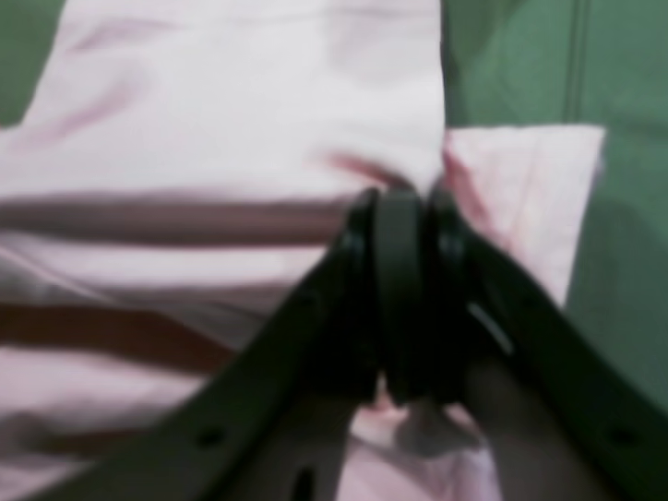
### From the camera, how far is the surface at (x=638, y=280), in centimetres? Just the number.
18.1

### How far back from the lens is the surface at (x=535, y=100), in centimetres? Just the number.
21.4

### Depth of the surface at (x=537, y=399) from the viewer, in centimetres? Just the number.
6.3

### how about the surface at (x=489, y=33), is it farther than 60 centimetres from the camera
no

